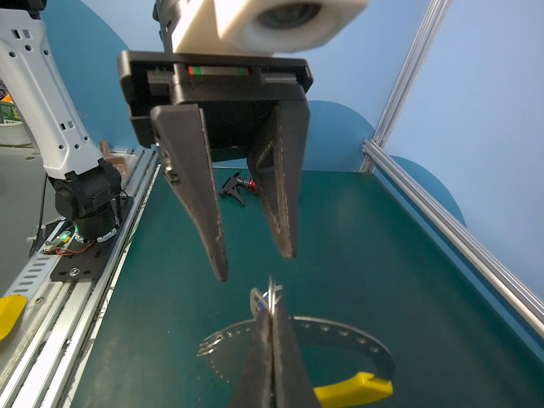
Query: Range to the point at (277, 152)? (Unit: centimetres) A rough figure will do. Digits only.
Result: 13
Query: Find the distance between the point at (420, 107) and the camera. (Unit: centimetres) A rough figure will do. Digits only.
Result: 67
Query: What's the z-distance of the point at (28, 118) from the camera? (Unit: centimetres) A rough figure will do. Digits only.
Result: 29
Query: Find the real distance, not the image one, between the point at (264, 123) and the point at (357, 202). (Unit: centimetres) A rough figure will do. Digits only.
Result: 61
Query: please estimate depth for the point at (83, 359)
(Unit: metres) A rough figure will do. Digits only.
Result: 0.31
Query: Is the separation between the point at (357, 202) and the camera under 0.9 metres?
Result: yes
